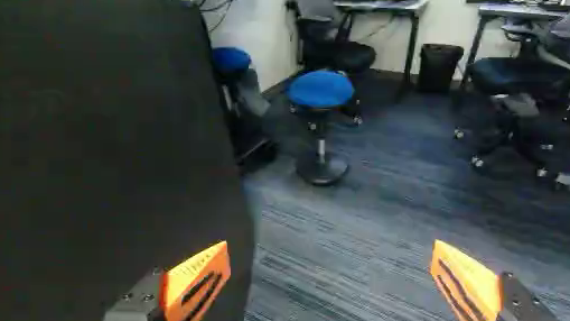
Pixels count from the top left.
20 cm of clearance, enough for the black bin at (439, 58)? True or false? false
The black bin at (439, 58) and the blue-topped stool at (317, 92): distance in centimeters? about 172 cm
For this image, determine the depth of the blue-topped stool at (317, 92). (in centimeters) about 131 cm
